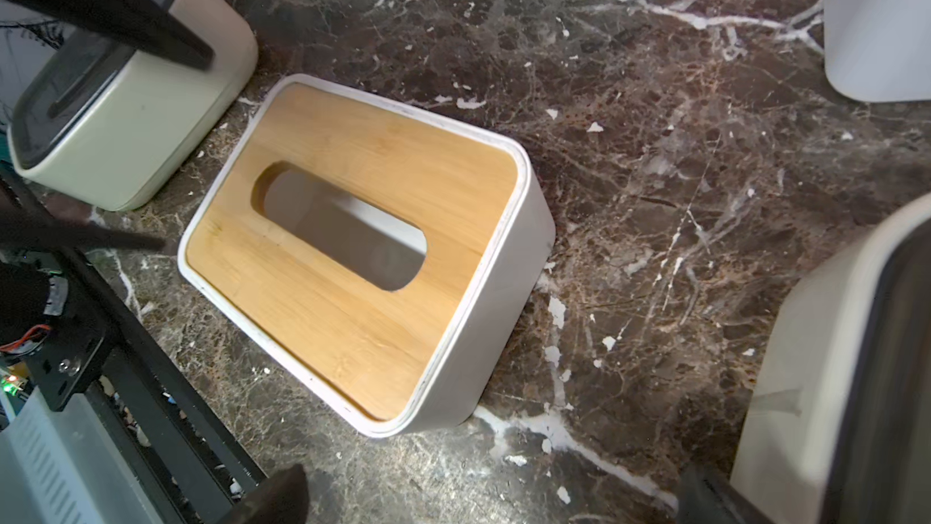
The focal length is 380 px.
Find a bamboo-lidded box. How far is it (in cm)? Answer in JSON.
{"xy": [303, 261], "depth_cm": 17.8}
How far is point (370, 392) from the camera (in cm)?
14.8
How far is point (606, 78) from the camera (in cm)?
22.1
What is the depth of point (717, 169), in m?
0.186
